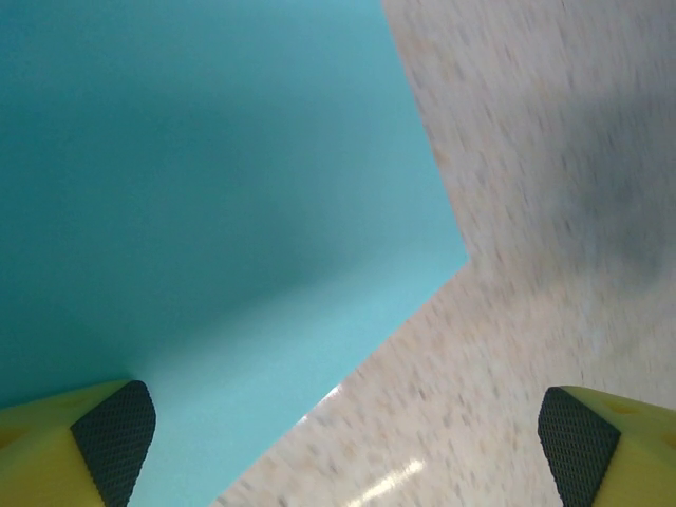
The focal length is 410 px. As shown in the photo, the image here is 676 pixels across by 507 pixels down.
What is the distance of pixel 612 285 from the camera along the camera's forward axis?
0.774 ft

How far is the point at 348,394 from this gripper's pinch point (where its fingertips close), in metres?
0.038

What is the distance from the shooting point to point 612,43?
8.07 inches

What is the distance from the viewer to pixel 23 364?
0.261 feet

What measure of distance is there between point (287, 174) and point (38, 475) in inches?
3.10

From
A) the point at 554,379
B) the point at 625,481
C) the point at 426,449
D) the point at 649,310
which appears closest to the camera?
the point at 625,481

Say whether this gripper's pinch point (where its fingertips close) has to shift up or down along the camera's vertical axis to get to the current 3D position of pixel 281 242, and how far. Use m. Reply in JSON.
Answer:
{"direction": "up", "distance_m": 0.037}

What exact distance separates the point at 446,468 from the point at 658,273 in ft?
0.722

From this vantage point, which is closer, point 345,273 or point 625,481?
point 625,481

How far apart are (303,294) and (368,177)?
0.040m

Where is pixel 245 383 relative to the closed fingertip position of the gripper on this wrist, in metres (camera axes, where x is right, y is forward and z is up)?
(-0.026, 0.015, 0.000)

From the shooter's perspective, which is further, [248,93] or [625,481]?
[248,93]

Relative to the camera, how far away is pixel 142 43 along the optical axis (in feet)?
0.281

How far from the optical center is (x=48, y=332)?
81 mm

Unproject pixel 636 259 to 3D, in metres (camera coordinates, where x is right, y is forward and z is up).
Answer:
(0.185, 0.252, -0.004)

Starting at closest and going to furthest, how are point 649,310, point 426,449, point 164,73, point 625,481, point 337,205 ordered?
point 625,481, point 164,73, point 337,205, point 426,449, point 649,310

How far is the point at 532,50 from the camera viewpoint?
167 millimetres

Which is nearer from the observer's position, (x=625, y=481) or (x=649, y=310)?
(x=625, y=481)

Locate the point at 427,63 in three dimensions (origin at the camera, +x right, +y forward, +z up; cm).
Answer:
(2.9, 13.4, 6.2)

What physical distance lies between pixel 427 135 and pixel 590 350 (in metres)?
0.172

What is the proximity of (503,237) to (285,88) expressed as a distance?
10.9 cm

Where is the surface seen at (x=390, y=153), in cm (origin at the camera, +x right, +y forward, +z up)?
(1.6, 12.9, 3.1)

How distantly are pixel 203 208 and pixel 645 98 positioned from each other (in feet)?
0.864

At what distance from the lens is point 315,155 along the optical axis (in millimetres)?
113

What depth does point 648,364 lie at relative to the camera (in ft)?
0.932

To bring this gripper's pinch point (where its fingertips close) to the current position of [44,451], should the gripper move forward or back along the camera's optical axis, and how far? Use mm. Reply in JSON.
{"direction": "back", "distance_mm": 30}

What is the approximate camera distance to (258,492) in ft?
0.376
